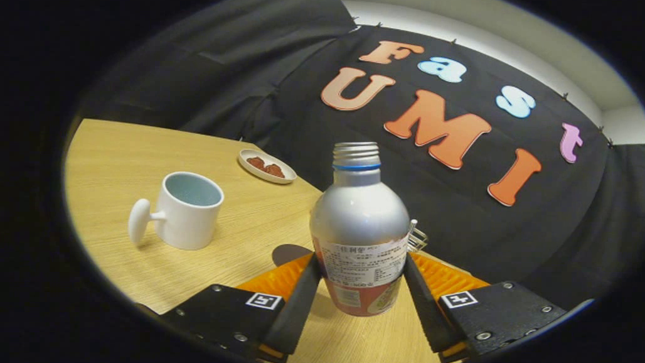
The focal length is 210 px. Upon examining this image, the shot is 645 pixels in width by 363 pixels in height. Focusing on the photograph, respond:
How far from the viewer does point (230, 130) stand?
0.900 meters

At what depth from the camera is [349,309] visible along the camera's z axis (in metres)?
0.127

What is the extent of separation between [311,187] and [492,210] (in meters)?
0.744

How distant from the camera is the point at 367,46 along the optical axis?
0.804 m

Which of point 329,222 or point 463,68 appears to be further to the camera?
point 463,68

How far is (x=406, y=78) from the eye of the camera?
28.97 inches

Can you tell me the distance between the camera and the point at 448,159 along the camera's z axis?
0.682 m

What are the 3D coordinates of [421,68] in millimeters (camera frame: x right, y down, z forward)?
(413, -588, 703)

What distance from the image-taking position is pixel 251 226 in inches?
13.94

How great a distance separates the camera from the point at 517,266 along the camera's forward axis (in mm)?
522

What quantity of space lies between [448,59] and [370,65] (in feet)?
1.228

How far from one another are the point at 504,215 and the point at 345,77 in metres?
0.996

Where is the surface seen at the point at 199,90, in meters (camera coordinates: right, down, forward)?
(-0.540, -0.432, 0.670)

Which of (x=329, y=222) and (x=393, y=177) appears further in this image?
(x=393, y=177)

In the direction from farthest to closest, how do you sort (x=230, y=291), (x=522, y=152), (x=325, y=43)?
(x=325, y=43) → (x=522, y=152) → (x=230, y=291)

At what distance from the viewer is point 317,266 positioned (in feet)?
0.454

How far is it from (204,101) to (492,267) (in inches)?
59.83

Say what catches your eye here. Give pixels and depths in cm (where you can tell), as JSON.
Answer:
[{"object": "light wood-grain tabletop", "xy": [250, 215], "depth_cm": 38.7}, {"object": "pale wall", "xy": [514, 32]}]
